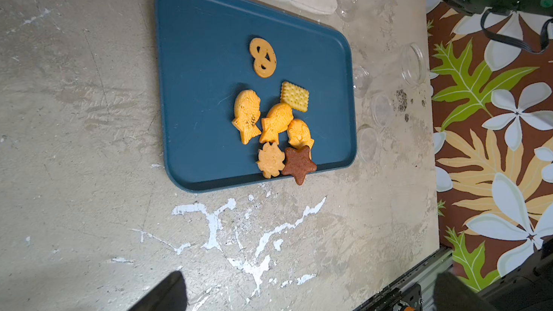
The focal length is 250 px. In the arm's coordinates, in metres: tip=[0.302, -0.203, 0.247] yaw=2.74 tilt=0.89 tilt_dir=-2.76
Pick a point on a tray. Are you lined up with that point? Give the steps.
Tray: at (194, 40)
Where the gripper would land if lowered straight down: (167, 215)
Gap right in the image ≈ 0.015 m
Gap up in the image ≈ 0.185 m
Image right, in the arm's axes = (cos(yaw), sin(yaw)) = (cos(2.74), sin(2.74)) = (-0.920, 0.391)
Image up, in the arm's axes = (-sin(yaw), cos(yaw)) = (-0.391, -0.920)
Move = gap right × image right + gap up × image up = 0.015 × (-0.920, 0.391) + 0.185 × (-0.391, -0.920) = (-0.086, -0.164) m
New position = tip + move = (0.302, -0.203) + (-0.086, -0.164) = (0.216, -0.367) m
Length of the move = √((-0.086)² + (-0.164)²) = 0.185 m
Lined up (within 0.02 m)? 0.185 ≥ 0.02, so no
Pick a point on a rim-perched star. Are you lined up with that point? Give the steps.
Rim-perched star: at (299, 165)
Where the gripper would land if lowered straight down: (167, 215)
Gap right in the image ≈ 0.155 m
Gap up in the image ≈ 0.053 m
Image right, in the arm's axes = (cos(yaw), sin(yaw)) = (cos(2.74), sin(2.74)) = (-0.920, 0.391)
Image up, in the arm's axes = (-sin(yaw), cos(yaw)) = (-0.391, -0.920)
Move = gap right × image right + gap up × image up = 0.155 × (-0.920, 0.391) + 0.053 × (-0.391, -0.920) = (-0.163, 0.012) m
New position = tip + move = (0.302, -0.203) + (-0.163, 0.012) = (0.139, -0.191) m
Length of the move = √((-0.163)² + 0.012²) = 0.163 m
Lined up (within 0.02 m)? 0.163 ≥ 0.02, so no
